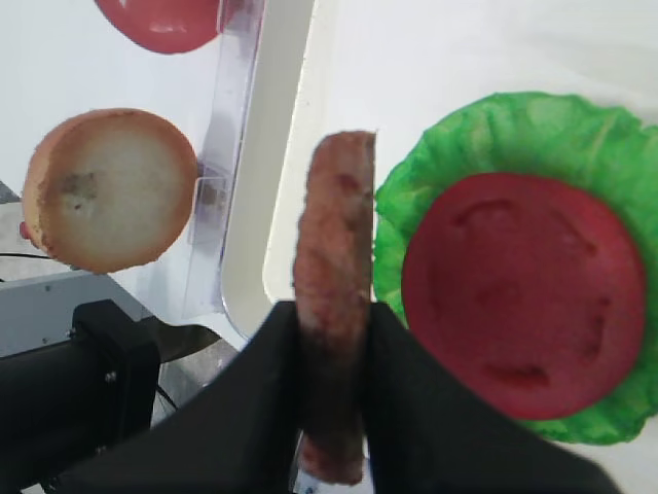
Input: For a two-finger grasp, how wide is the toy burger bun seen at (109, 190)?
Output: 9.0 cm
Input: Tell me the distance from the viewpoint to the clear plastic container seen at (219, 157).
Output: 30.5 cm
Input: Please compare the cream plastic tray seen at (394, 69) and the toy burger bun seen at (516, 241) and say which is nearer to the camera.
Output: the toy burger bun
